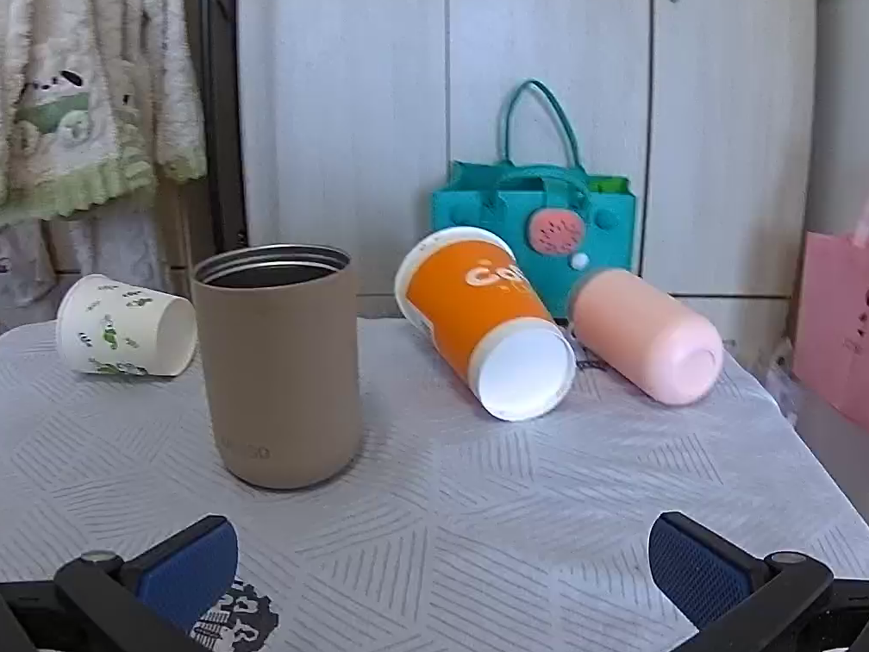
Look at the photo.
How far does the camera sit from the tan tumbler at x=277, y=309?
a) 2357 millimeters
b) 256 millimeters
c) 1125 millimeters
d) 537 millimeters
b)
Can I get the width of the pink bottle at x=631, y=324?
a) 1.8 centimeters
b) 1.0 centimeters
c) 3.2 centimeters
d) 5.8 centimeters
d)
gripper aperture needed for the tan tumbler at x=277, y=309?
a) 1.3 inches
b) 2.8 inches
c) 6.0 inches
b)
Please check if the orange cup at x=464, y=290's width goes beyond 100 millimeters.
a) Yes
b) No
b)
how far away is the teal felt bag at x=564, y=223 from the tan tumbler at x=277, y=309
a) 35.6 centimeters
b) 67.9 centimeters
b)
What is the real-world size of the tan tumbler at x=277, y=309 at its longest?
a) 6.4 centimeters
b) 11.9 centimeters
b)
